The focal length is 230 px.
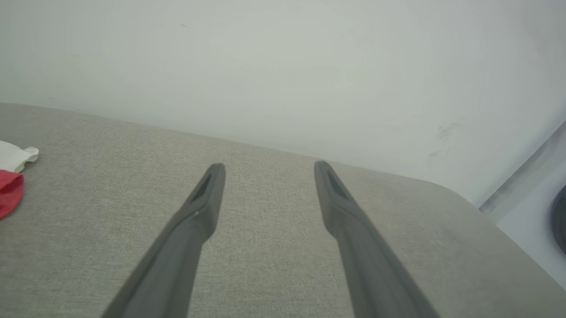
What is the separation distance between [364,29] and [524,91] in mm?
649

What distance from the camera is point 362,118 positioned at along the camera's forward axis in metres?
0.66

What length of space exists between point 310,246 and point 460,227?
14.12 inches

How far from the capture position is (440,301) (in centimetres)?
26.8

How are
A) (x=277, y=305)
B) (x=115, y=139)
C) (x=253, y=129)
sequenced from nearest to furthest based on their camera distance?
(x=277, y=305)
(x=115, y=139)
(x=253, y=129)

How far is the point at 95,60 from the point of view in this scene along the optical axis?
1.493 ft

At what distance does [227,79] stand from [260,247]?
415 millimetres

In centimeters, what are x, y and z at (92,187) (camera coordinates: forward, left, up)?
(24.2, 21.1, -3.2)

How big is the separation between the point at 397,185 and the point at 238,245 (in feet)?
1.32

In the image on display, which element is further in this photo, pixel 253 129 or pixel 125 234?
pixel 253 129

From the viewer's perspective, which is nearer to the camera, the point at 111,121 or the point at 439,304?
the point at 439,304

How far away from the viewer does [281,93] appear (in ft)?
1.88

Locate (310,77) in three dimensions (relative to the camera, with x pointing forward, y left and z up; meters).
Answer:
(0.562, -0.069, 0.206)

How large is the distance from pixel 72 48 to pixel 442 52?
0.88m

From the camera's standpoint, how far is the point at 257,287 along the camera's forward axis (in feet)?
0.70

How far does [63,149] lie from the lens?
0.28 metres

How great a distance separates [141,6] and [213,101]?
0.760 ft

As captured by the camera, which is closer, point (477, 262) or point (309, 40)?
point (477, 262)

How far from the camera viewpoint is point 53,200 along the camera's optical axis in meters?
0.21

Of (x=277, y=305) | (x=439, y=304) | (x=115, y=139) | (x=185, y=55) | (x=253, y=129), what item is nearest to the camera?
(x=277, y=305)

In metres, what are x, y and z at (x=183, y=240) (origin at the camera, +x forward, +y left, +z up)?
(0.070, 0.031, -0.025)

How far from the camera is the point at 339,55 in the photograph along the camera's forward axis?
54.7cm

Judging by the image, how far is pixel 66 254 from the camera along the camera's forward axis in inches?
7.12
